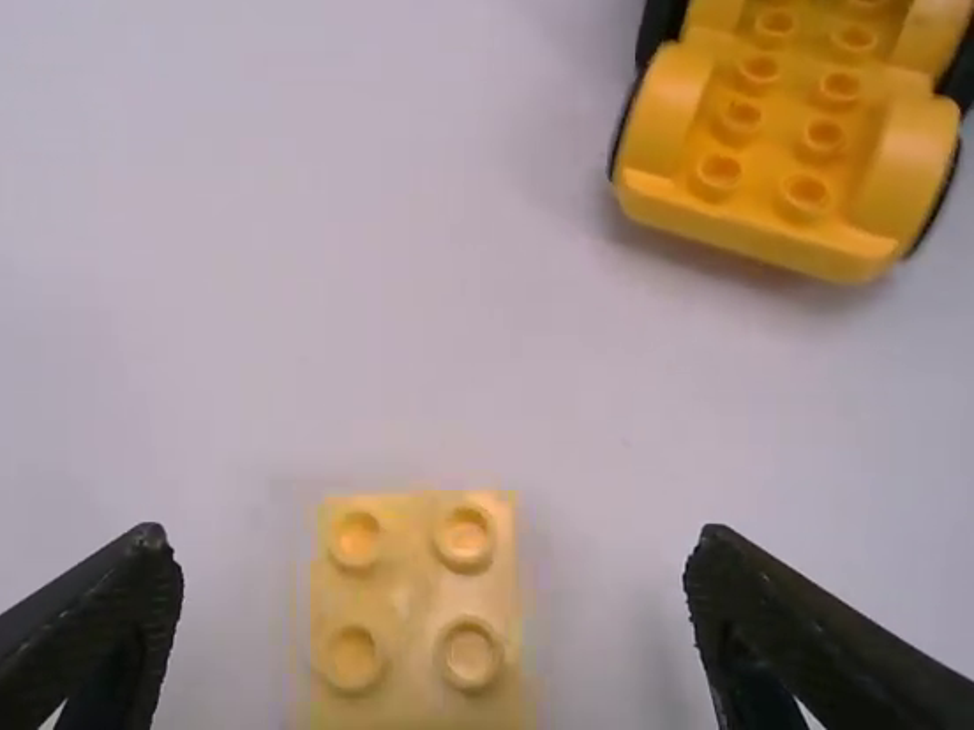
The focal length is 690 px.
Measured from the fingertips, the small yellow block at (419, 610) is 0.7 centimeters away.
